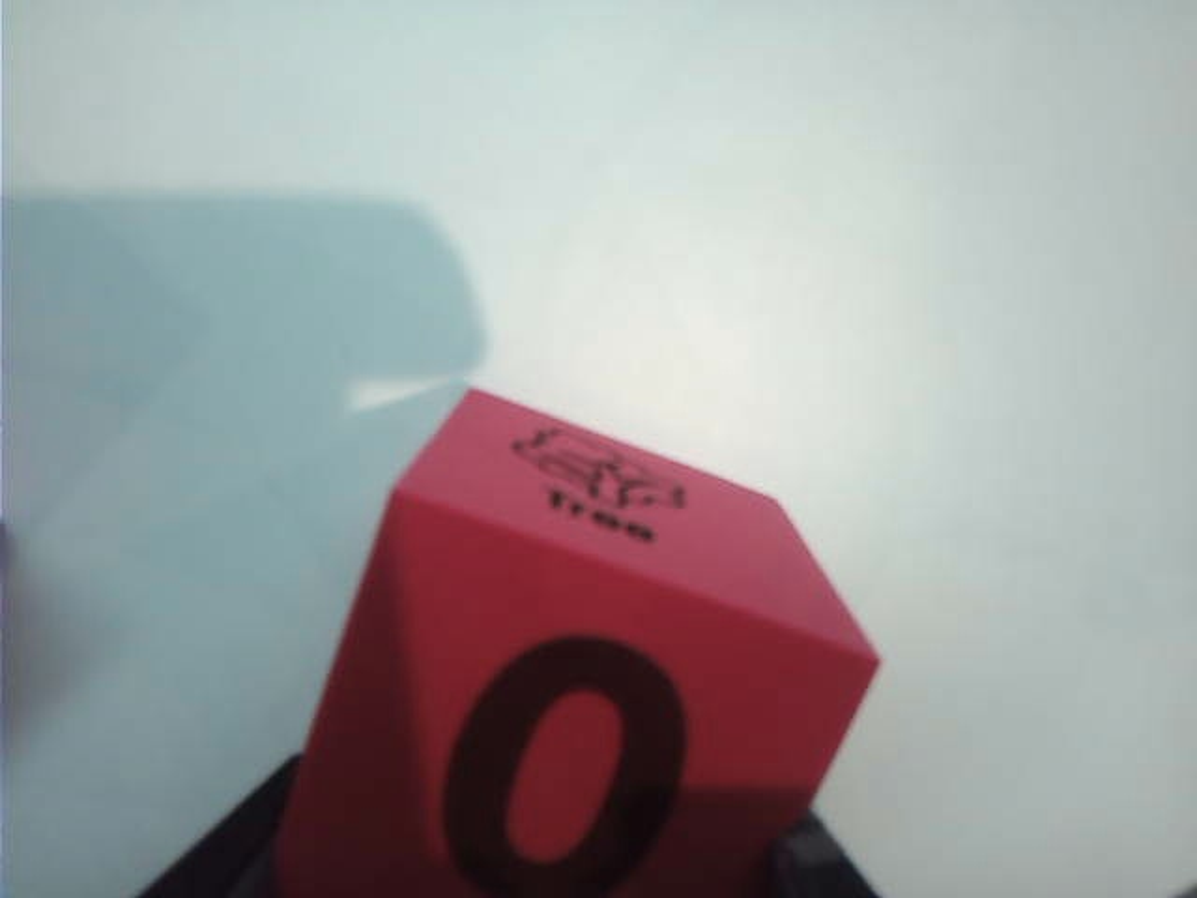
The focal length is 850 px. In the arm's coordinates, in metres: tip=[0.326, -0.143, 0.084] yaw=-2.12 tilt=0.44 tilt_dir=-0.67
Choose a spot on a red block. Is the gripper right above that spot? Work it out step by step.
Red block: at (605, 668)
Going straight down, the gripper lands at: (531, 791)
Offset right in the picture ≈ 0.007 m
Offset up in the picture ≈ 0.018 m
Picture right, in the arm's axes = (cos(yaw), sin(yaw)) = (cos(-2.12), sin(-2.12)) = (-0.522, -0.853)
Picture up, in the arm's axes = (-sin(yaw), cos(yaw)) = (0.853, -0.522)
Move = offset right × picture right + offset up × picture up = 0.007 × (-0.522, -0.853) + 0.018 × (0.853, -0.522) = (0.012, -0.015) m
Target = tip + move = (0.326, -0.143) + (0.012, -0.015) = (0.338, -0.158) m
Distance to move = √(0.012² + (-0.015)²) = 0.019 m
Lined up (within 0.02 m)? 0.019 < 0.02, so yes
